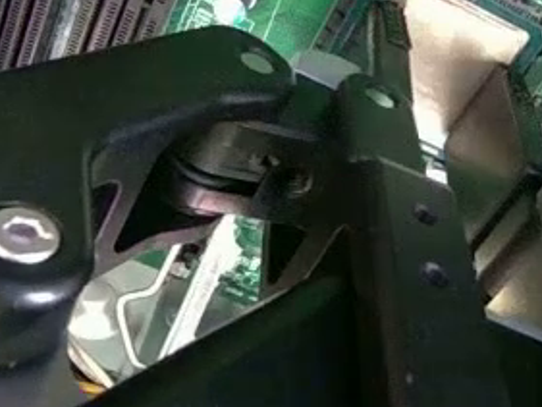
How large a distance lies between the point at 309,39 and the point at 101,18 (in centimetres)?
4.2

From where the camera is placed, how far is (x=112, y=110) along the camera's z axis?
8.9 centimetres

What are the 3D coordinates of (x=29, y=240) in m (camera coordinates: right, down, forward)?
(-0.021, 0.003, 0.071)

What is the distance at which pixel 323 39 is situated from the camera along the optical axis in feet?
0.51

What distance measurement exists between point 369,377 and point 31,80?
0.160 ft

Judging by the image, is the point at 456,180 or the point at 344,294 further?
the point at 456,180

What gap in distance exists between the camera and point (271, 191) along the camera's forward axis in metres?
0.11

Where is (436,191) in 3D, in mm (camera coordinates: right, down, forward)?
(21, -1, 94)

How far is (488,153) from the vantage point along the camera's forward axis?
13.8cm

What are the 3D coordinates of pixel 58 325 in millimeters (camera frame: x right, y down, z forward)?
(-18, 10, 72)

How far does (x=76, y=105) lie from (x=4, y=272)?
26 mm

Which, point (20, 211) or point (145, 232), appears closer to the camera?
point (20, 211)

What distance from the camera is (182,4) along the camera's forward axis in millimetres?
157

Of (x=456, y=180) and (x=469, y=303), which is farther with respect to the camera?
(x=456, y=180)

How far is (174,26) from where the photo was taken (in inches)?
6.33

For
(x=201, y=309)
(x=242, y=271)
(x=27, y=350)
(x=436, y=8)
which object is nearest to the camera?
(x=27, y=350)

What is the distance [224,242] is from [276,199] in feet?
0.21

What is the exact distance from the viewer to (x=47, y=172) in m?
0.08

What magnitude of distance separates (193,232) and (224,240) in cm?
6.0

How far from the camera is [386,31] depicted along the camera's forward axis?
134mm

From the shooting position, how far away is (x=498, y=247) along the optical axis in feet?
0.42

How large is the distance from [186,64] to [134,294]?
0.329 feet

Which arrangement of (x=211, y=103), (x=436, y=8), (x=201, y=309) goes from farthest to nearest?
(x=201, y=309)
(x=436, y=8)
(x=211, y=103)
